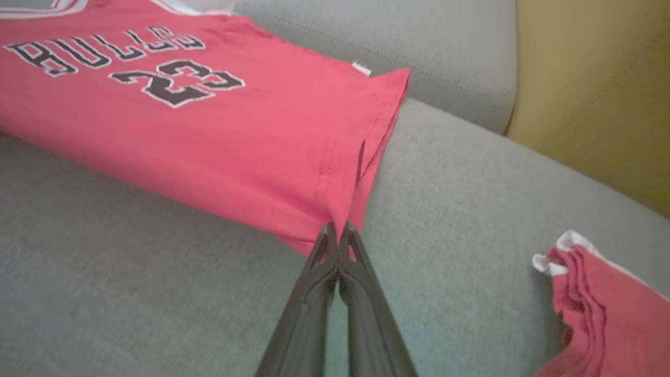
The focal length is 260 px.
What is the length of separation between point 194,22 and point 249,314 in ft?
1.15

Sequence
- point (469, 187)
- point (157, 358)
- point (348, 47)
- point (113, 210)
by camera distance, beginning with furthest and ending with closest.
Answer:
point (348, 47), point (469, 187), point (113, 210), point (157, 358)

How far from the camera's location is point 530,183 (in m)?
0.26

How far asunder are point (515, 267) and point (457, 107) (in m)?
0.33

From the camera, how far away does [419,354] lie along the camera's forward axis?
14.6cm

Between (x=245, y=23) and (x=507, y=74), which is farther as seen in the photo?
(x=507, y=74)

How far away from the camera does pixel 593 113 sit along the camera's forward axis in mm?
321

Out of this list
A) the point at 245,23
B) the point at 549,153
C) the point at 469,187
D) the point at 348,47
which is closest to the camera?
the point at 469,187

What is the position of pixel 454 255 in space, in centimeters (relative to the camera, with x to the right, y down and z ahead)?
(8.4, 3.3, 18.4)

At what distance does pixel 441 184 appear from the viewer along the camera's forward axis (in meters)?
0.22

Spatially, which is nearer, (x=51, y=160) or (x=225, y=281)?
(x=225, y=281)

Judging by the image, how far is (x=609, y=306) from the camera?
13.4 cm

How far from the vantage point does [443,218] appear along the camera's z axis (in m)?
0.20

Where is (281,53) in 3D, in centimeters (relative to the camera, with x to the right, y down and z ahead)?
(-6.5, -18.7, 30.7)

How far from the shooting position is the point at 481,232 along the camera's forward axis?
0.20m

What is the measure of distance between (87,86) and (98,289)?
0.539 feet

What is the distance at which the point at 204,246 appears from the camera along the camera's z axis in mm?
161

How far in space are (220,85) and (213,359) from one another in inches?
8.73

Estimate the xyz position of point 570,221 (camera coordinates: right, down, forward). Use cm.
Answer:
(21.7, 1.2, 23.1)

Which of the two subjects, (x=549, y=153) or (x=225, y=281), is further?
(x=549, y=153)

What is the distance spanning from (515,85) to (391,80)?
0.31m

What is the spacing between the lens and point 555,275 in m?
0.16

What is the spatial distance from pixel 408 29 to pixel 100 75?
454 millimetres
